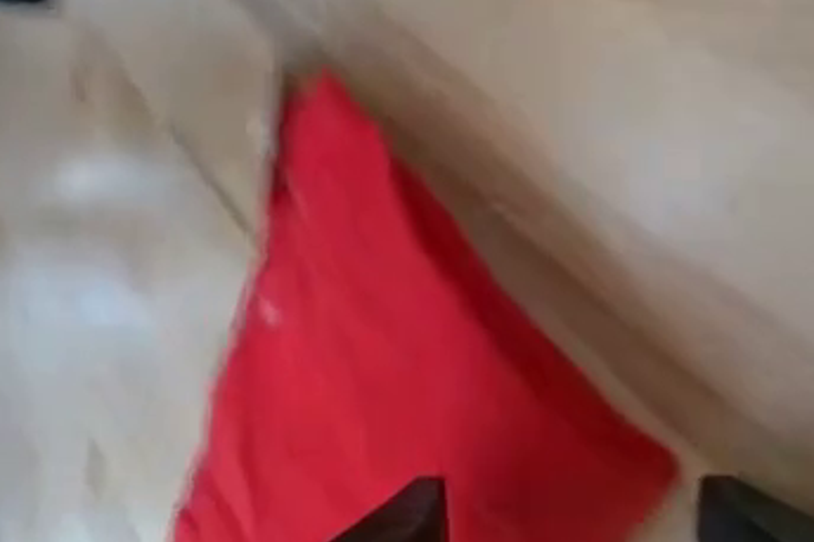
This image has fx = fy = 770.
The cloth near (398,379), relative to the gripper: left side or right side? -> Left.
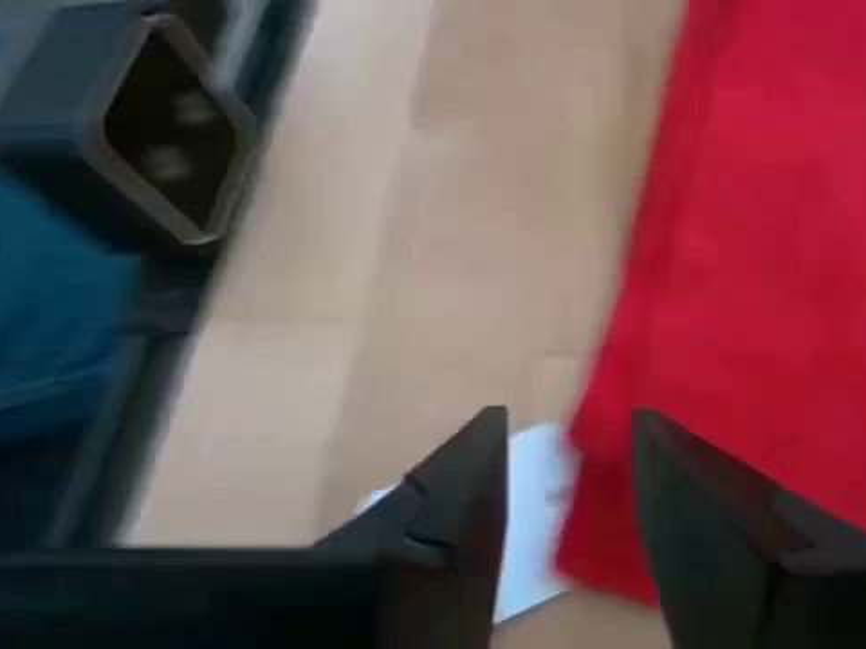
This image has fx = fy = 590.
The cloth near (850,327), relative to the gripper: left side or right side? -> Right.
